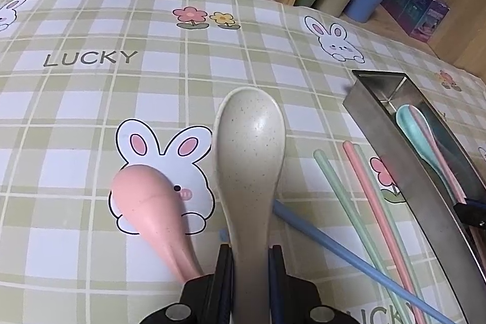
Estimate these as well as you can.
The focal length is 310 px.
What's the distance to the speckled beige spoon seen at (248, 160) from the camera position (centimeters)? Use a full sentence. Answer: The speckled beige spoon seen at (248, 160) sits 14.1 centimeters from the camera.
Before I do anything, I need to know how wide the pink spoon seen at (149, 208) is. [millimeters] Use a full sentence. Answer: The span of the pink spoon seen at (149, 208) from edge to edge is 34 millimeters.
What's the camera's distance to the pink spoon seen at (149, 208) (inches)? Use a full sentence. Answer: The pink spoon seen at (149, 208) appears at a camera distance of 7.1 inches.
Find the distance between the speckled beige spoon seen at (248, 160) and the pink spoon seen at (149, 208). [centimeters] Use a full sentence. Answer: Between the speckled beige spoon seen at (248, 160) and the pink spoon seen at (149, 208), the distance is 7.7 centimeters.
